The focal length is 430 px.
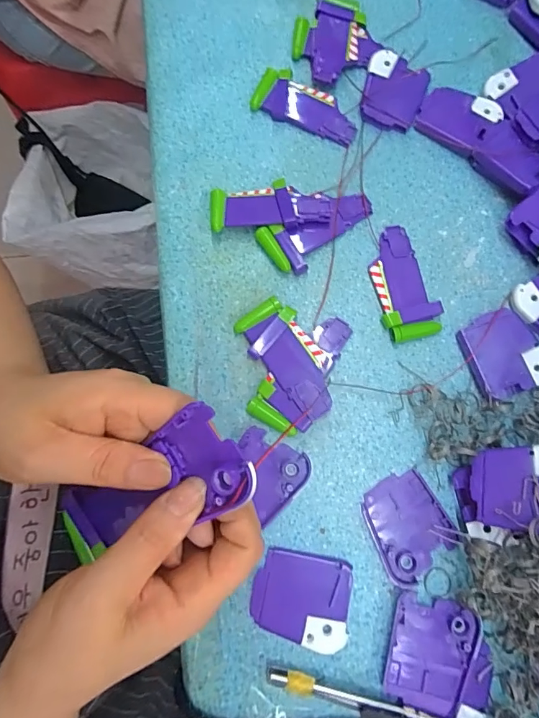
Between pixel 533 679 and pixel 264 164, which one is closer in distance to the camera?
pixel 533 679

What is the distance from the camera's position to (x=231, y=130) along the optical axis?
13.98 inches

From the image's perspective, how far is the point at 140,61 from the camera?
2.092ft

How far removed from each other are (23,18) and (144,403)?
27.28 inches

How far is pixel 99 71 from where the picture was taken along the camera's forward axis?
2.201ft

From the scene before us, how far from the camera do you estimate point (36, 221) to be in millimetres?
770

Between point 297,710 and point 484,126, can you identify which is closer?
point 297,710

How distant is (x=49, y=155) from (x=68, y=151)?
0.047 meters

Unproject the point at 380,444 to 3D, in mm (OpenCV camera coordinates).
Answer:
(81, 59, 295)

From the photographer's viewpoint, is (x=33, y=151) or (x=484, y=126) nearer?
(x=484, y=126)

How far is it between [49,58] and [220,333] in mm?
622

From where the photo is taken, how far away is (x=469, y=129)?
323 millimetres

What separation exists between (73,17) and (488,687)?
0.837 metres

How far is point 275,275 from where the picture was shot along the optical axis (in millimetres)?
327

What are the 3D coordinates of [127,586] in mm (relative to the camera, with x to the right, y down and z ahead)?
(-59, 99, 202)

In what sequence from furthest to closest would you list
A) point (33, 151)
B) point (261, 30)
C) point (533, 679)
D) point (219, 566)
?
point (33, 151) > point (261, 30) > point (533, 679) > point (219, 566)

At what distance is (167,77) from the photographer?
0.367m

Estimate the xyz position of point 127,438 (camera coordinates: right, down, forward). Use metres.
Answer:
(-0.067, 0.038, 0.225)

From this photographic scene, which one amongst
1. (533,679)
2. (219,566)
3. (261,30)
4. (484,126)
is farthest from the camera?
(261,30)

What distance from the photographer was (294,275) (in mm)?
324

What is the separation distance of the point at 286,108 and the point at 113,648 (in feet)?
1.226

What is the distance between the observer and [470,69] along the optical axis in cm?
34.6

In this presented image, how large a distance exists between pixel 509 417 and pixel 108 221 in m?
0.660
